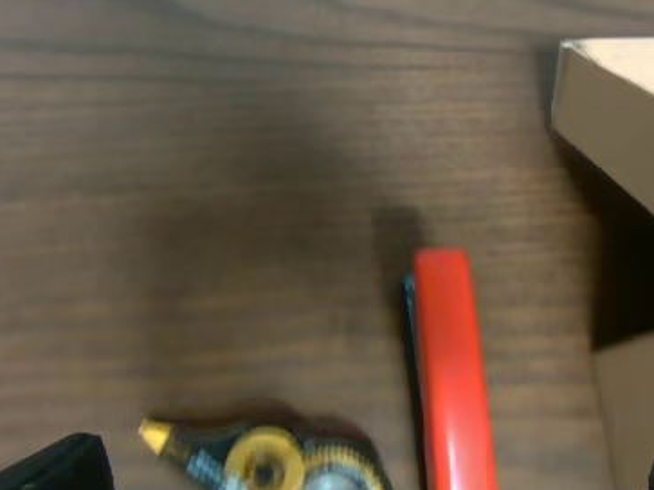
Operator: If I flick the red stick near [451, 393] sideways toward whichever left-or-right border of the image is farthest, does it go left or right?
Robot: left
Operator: Moving the center of a region of interest from the correction tape near [281, 489] over to the red stick near [451, 393], is the horizontal move to the right or left?
Robot: right
Operator: Going from the bottom of the image toward the top, which do you get to later: the correction tape near [281, 489] or the red stick near [451, 393]?
Robot: the red stick
